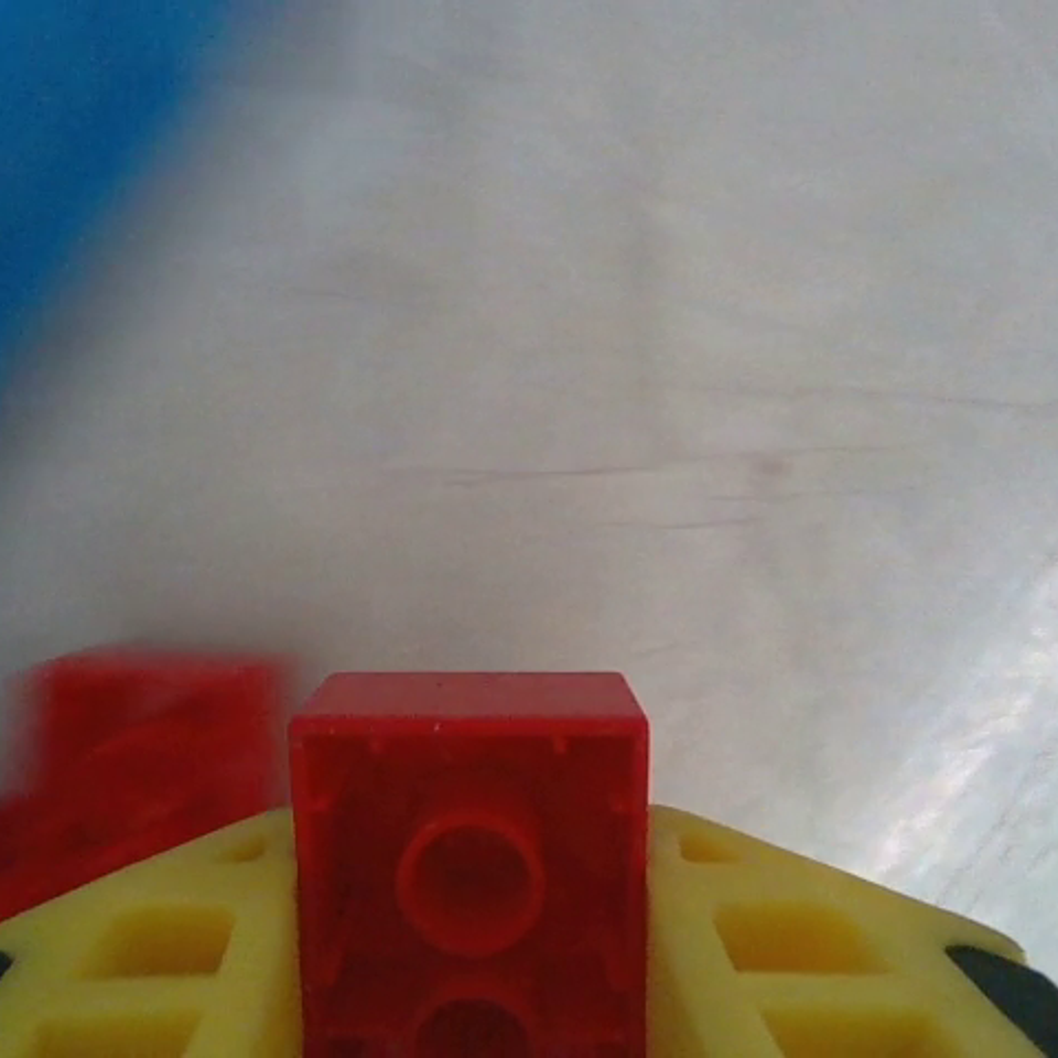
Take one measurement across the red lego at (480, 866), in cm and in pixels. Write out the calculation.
Actual span ≈ 3.0 cm
Edges: (298, 866), (644, 866)
Span in the image = 644 − 298 = 346 px
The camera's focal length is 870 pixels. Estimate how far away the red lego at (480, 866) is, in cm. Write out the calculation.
Depth = focal length × actual span ÷ span in the image = 870 × 3.0 ÷ 346 = 7.5 cm
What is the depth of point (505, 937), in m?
0.070
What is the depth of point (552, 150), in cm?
13.8
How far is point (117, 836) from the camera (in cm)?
12.0
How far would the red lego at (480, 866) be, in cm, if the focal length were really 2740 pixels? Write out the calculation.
Depth = focal length × actual span ÷ span in the image = 2740 × 3.0 ÷ 346 = 23.8 cm
